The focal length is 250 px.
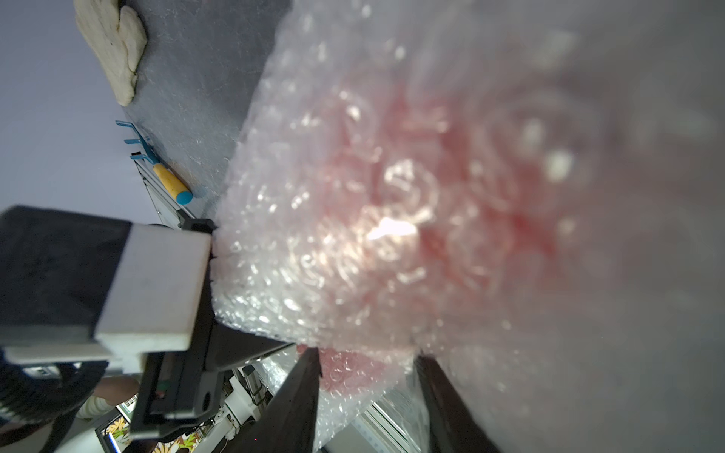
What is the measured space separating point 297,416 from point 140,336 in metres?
0.050

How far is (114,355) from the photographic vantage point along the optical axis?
82 mm

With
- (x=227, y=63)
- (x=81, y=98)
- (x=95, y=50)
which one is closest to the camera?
(x=227, y=63)

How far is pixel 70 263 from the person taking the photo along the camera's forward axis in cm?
6.9

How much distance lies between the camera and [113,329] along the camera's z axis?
2.74 inches

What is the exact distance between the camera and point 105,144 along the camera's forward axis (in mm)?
543

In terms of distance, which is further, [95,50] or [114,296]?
[95,50]

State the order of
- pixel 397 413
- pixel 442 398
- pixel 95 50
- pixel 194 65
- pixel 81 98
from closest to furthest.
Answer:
pixel 442 398 → pixel 194 65 → pixel 397 413 → pixel 95 50 → pixel 81 98

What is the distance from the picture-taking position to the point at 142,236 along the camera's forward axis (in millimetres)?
79

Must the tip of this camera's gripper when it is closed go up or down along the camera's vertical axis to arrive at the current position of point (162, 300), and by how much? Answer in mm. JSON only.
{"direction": "up", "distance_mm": 28}

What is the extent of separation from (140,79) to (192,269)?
0.419 meters

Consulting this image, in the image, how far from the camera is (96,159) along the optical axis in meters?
0.549

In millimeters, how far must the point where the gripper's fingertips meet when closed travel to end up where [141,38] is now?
385

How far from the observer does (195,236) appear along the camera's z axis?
85mm

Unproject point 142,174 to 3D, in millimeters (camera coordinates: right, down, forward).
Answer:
(-537, -102, 615)

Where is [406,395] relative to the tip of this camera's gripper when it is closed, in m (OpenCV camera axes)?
(0.042, 0.116, 0.163)

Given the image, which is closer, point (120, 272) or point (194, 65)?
point (120, 272)

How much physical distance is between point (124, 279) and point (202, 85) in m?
0.243

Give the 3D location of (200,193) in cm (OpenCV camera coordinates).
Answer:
(-25.4, -3.9, 39.5)

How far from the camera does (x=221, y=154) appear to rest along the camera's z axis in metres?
0.289

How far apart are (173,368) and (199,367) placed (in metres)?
0.011

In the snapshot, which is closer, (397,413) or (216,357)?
(216,357)

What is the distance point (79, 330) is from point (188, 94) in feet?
0.936

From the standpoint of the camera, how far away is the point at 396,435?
1.075ft

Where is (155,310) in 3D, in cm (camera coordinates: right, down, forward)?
(-6.2, 2.5, 7.5)

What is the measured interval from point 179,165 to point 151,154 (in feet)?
0.362

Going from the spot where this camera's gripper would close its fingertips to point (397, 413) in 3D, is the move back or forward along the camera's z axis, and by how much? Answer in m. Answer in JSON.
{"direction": "forward", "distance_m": 0.194}
